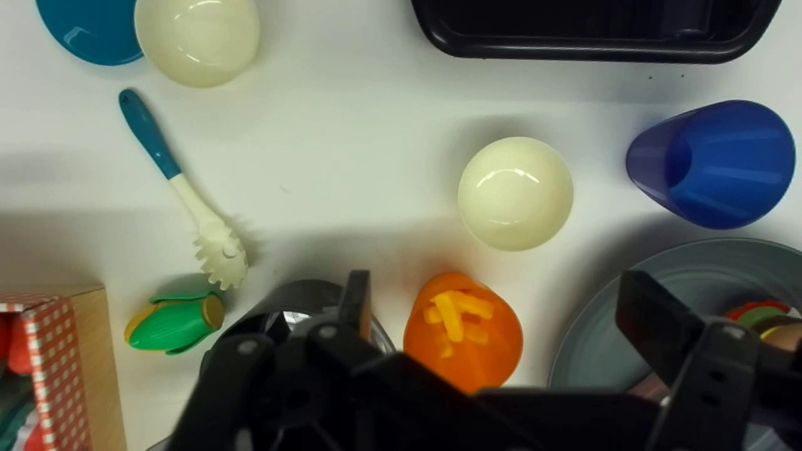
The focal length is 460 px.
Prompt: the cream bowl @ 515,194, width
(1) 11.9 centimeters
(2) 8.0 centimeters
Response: 2

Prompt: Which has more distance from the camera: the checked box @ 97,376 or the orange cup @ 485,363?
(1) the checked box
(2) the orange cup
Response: 1

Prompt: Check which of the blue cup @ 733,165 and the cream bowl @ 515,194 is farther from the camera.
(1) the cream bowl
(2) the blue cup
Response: 1

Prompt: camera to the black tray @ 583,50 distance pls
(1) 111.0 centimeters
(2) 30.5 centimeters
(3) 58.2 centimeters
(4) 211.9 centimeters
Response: 2

